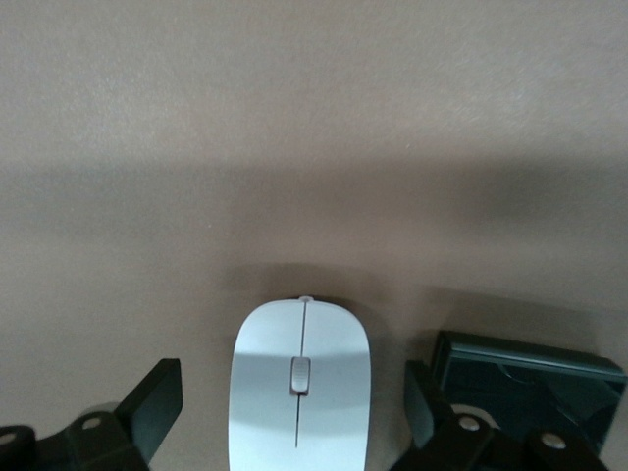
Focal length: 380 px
1. What depth does the camera see the mouse at <301, 384> at? Write numbers in words.
Fifteen centimetres.
